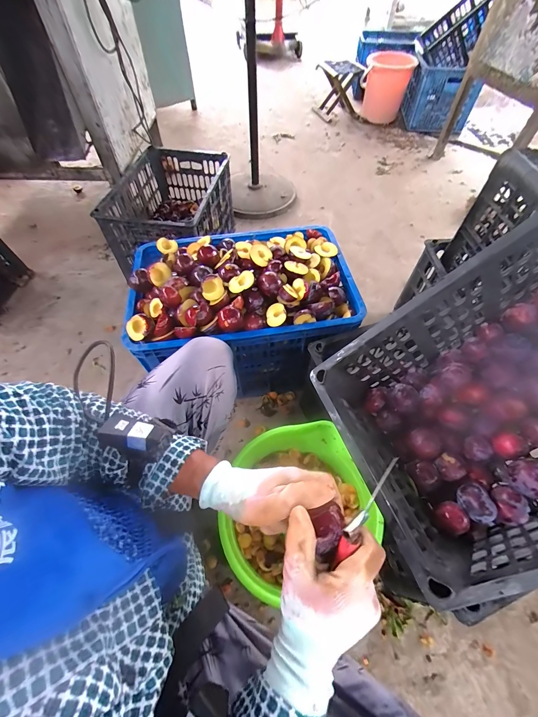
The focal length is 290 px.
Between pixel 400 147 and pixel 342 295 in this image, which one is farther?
pixel 400 147

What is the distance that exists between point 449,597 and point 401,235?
4.256 ft

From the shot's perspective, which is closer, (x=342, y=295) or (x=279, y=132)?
(x=342, y=295)

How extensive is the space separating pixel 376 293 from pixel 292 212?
590mm

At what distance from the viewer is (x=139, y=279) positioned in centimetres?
66.3

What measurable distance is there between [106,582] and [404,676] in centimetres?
66.2

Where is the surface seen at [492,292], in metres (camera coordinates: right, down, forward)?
(0.362, -0.107, 0.470)

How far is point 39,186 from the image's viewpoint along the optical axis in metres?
1.27

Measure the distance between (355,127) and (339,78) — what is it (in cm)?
26.7

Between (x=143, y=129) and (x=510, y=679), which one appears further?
(x=143, y=129)

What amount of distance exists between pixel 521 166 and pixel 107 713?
3.133 ft

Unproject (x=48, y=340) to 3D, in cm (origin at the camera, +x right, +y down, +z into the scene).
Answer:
(-73.4, -6.1, 96.4)

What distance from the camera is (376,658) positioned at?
0.56 metres

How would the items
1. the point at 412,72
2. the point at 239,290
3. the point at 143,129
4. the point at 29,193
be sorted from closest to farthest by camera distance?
the point at 239,290
the point at 143,129
the point at 29,193
the point at 412,72

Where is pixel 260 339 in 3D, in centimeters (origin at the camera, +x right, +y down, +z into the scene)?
(-1.8, -4.3, 63.7)

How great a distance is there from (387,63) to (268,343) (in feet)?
6.63

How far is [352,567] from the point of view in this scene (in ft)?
0.83

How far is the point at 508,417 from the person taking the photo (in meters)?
0.49

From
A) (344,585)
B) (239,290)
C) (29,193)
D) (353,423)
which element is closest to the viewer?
(344,585)

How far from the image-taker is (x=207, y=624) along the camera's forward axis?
1.131 feet

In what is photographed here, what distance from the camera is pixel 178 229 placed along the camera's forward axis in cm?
90.3

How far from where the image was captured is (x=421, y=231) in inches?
50.63

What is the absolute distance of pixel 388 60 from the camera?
5.360 feet
